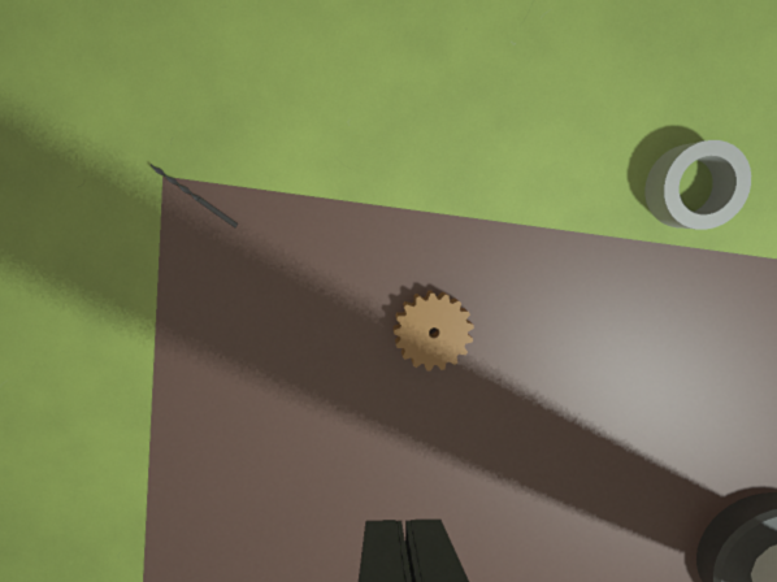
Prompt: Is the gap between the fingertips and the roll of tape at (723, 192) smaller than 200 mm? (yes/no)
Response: No

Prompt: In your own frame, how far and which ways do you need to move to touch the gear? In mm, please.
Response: right 41, up 2, forward 192

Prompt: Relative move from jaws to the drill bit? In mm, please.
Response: left 103, up 86, forward 198

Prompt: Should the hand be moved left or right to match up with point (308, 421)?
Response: left

